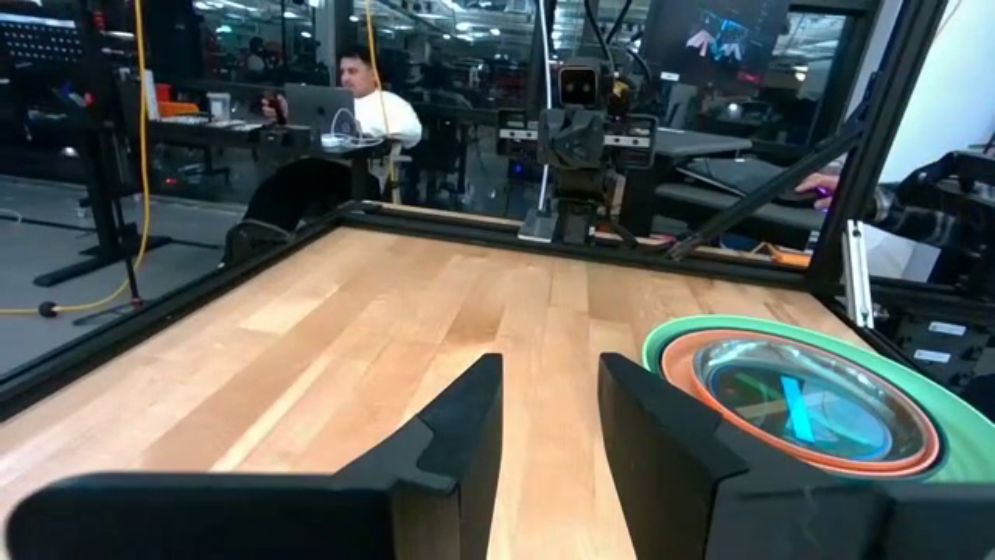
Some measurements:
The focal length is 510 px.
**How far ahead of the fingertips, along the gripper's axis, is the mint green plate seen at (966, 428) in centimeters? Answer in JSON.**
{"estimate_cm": 22.5}

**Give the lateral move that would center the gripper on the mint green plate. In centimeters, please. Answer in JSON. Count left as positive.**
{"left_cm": -34.4}

